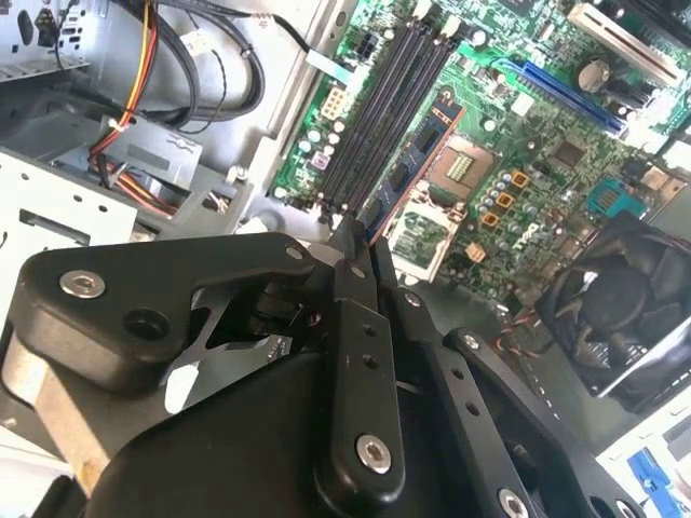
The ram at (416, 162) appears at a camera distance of 13.9cm.
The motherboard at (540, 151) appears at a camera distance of 31.6cm.
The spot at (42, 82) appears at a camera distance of 24.0cm.
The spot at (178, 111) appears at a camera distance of 29.0cm.
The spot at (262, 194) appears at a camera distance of 34.0cm.
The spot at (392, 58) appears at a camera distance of 27.7cm.
